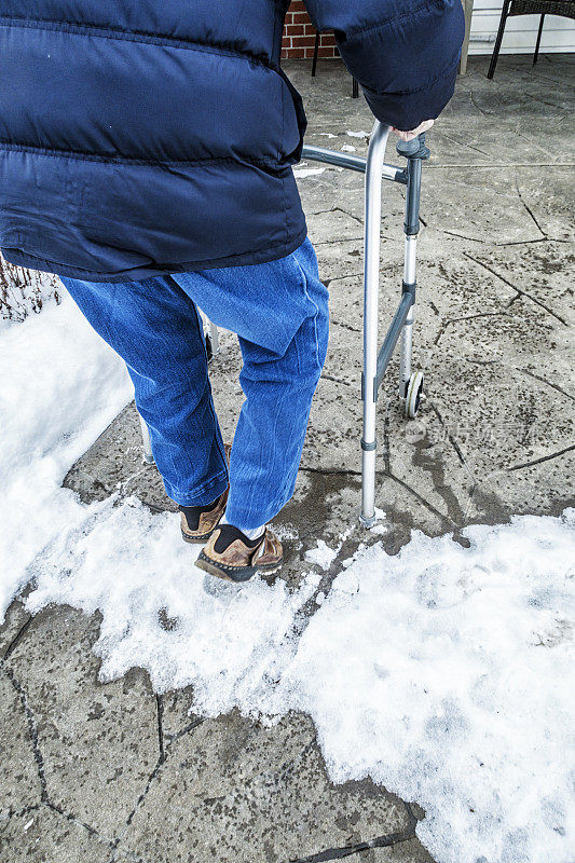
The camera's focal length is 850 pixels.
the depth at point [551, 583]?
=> The depth is 166.8 cm.
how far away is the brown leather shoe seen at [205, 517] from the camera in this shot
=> I'd estimate 173.9 cm.
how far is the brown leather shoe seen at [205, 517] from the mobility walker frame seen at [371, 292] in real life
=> roughly 56.9 cm
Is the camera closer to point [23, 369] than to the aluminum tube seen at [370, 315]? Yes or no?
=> No
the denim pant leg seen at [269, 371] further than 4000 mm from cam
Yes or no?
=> No
